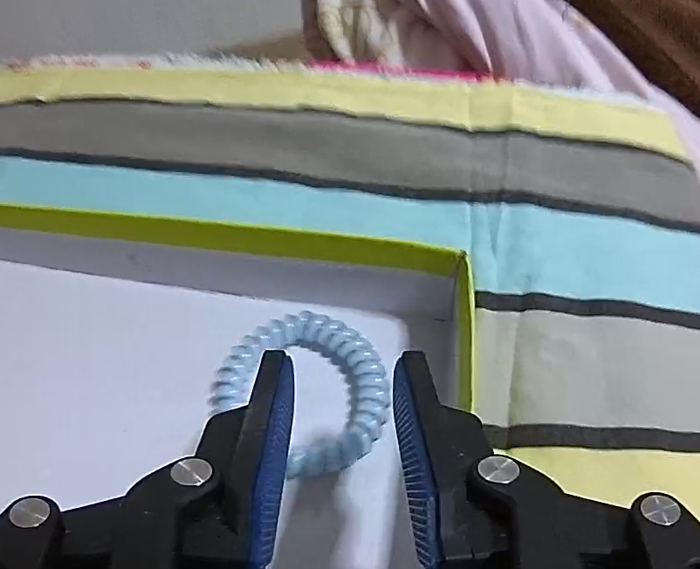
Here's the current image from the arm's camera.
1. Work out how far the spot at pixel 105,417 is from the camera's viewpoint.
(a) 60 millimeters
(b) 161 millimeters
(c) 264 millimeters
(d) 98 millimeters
b
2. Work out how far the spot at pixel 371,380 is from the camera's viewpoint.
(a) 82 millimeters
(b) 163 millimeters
b
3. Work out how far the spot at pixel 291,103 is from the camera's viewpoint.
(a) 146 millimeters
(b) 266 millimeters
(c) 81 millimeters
b
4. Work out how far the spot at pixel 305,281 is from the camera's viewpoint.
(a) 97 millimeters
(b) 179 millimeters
b
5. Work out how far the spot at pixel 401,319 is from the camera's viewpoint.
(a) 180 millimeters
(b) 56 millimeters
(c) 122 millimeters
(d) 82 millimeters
a
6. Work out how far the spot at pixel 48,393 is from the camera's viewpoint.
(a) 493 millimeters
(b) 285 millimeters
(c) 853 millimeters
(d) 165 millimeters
d
